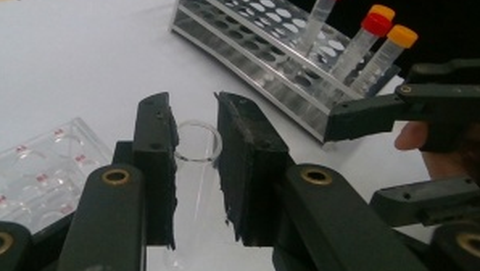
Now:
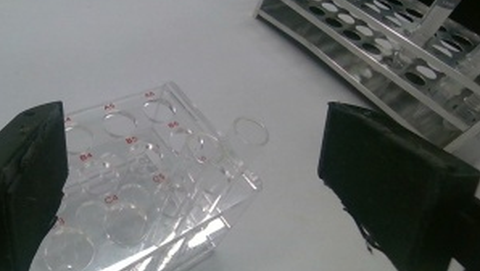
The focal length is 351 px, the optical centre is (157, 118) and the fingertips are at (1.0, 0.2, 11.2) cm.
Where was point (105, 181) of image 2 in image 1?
[18, 217]
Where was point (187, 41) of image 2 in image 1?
[106, 62]
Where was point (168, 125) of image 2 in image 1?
[75, 159]
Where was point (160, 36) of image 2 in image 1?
[80, 60]
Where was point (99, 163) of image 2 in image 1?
[15, 203]
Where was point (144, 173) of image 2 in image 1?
[55, 206]
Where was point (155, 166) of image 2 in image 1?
[65, 199]
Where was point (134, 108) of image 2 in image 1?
[44, 147]
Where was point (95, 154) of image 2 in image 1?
[10, 194]
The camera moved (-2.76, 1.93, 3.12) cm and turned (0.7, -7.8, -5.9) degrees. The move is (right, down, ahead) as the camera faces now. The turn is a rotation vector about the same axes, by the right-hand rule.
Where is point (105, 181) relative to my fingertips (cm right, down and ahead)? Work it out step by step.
Same point in image 1: (18, 217)
Lens distortion: small
With the camera's turn undone = (18, 217) rotated by (-0.7, 7.8, 5.9) degrees = (61, 205)
Disparity in x = 61 - 105 = -44 px
Pixels from centre = 61 - 157 = -96 px
Depth = (focal length · move right - pixels from centre · move ahead) / disparity = (351 · (-2.76) - (-96) · 3.12) / (-44) = (-968.76 - (-299.52)) / (-44) = -669.24 / (-44) = 15.2 cm
Right of the camera = (x - centre x) · depth / focal length = (105 - 157) · 15.2 / 351 = -2.3 cm
Down from the camera = (y - centre y) · depth / focal length = (181 - 118) · 15.2 / 351 = 2.7 cm
Offset = (right, down, depth) - fingertips = (-2.3, 2.7, 15.2) - (1.0, 0.2, 11.2) = (-3.3, 2.5, 4.0) cm
Between the fingers? no
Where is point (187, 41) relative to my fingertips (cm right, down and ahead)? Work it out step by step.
Same point in image 1: (106, 62)
Lens distortion: small
With the camera's turn undone = (106, 62) rotated by (-0.7, 7.8, 5.9) degrees = (160, 64)
Disparity in x = 160 - 187 = -27 px
Pixels from centre = 160 - 157 = 3 px
Depth = (focal length · move right - pixels from centre · move ahead) / disparity = (351 · (-2.76) - 3 · 3.12) / (-27) = (-968.76 - 9.36) / (-27) = -978.12 / (-27) = 36.2 cm
Right of the camera = (x - centre x) · depth / focal length = (187 - 157) · 36.2 / 351 = 3.1 cm
Down from the camera = (y - centre y) · depth / focal length = (41 - 118) · 36.2 / 351 = -7.9 cm
Offset = (right, down, depth) - fingertips = (3.1, -7.9, 36.2) - (1.0, 0.2, 11.2) = (2.1, -8.1, 25.0) cm
Between the fingers? no
